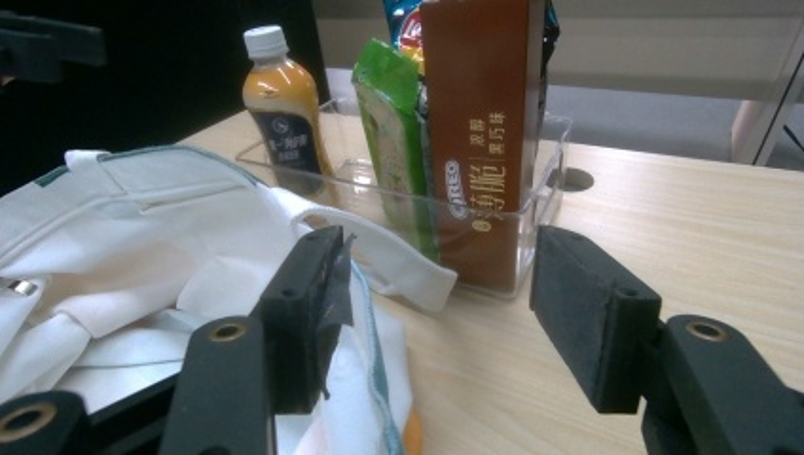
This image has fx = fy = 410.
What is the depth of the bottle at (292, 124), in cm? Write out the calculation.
Actual size ≈ 12.9 cm
Opposite edges: (252, 29), (319, 186)
Size in the image = √((319 - 252)² + (186 - 29)²) = 171 px
Depth = focal length · actual size / size in the image = 410 · 12.9 / 171 = 30.9 cm
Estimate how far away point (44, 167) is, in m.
1.050
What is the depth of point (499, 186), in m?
0.246
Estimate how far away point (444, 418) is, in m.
0.234
